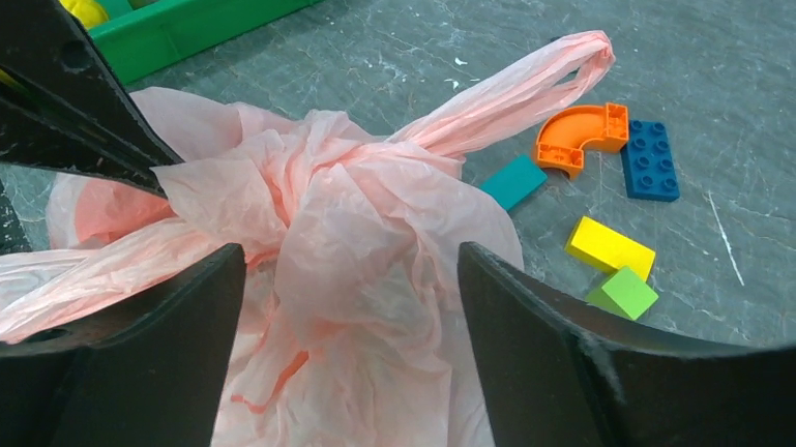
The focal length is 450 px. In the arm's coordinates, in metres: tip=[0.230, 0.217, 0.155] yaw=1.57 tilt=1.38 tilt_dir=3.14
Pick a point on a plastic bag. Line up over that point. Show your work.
Plastic bag: at (349, 209)
Where the gripper would land: (351, 251)
Offset right in the picture ≈ -0.001 m
Offset up in the picture ≈ 0.011 m
Picture right, in the arm's axes = (cos(yaw), sin(yaw)) = (cos(1.57), sin(1.57)) = (0.001, 1.000)
Picture up, in the arm's axes = (-sin(yaw), cos(yaw)) = (-1.000, 0.001)
Move = offset right · picture right + offset up · picture up = -0.001 · (0.001, 1.000) + 0.011 · (-1.000, 0.001) = (-0.011, -0.001) m
Target = tip + move = (0.230, 0.217) + (-0.011, -0.001) = (0.219, 0.216) m
Length of the move = √((-0.011)² + (-0.001)²) = 0.011 m
Lined up before the move (within 0.02 m)? 0.011 < 0.02, so yes
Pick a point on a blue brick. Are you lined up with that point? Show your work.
Blue brick: at (648, 161)
Where the gripper would land: (351, 251)
Offset right in the picture ≈ 0.212 m
Offset up in the picture ≈ 0.120 m
Picture right, in the arm's axes = (cos(yaw), sin(yaw)) = (cos(1.57), sin(1.57)) = (0.001, 1.000)
Picture up, in the arm's axes = (-sin(yaw), cos(yaw)) = (-1.000, 0.001)
Move = offset right · picture right + offset up · picture up = 0.212 · (0.001, 1.000) + 0.120 · (-1.000, 0.001) = (-0.120, 0.212) m
Target = tip + move = (0.230, 0.217) + (-0.120, 0.212) = (0.110, 0.429) m
Length of the move = √((-0.120)² + 0.212²) = 0.244 m
Lined up (within 0.02 m)? 0.244 ≥ 0.02, so no
